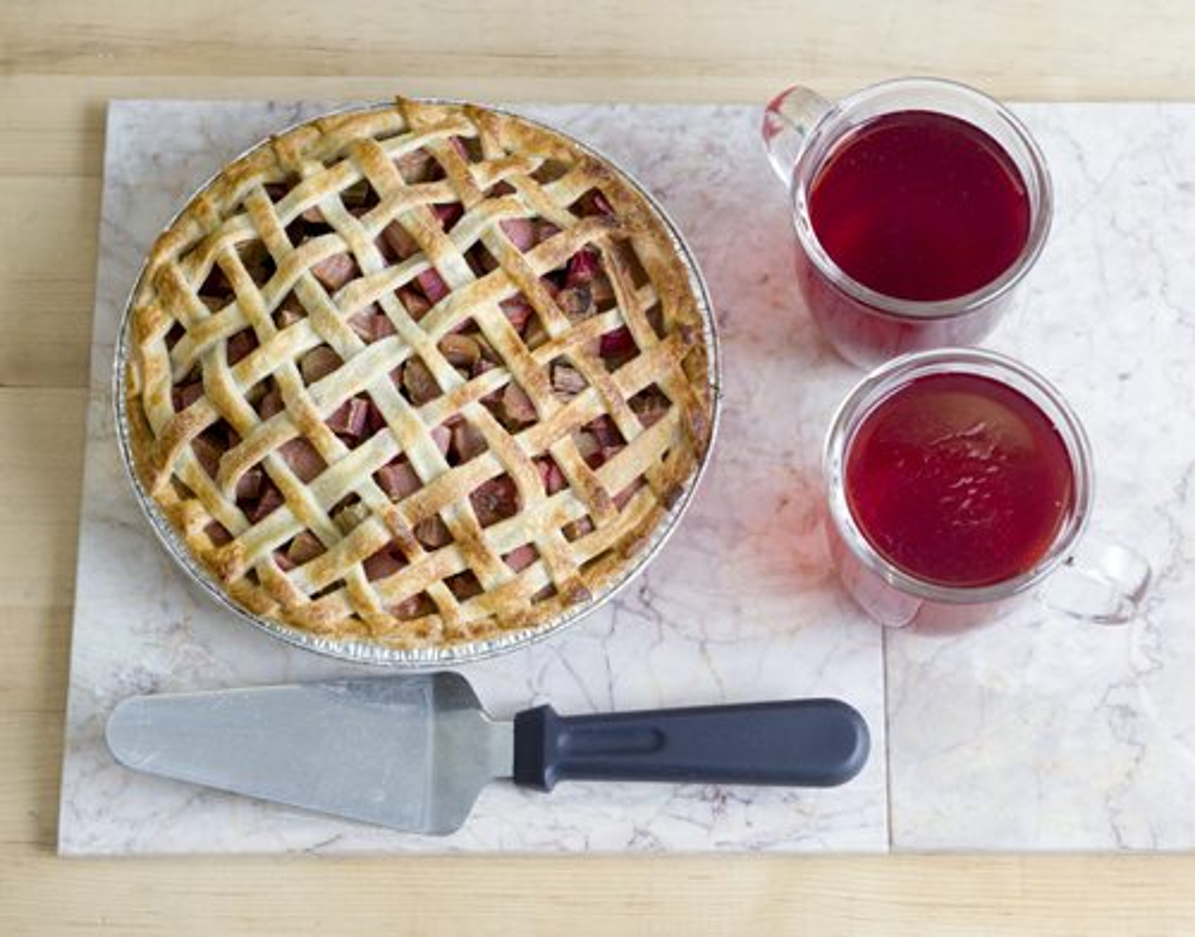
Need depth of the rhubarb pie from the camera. Approximately 38.6 in.
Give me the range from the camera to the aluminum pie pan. Looks like 39.1 in.
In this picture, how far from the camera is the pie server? 39.7 in.
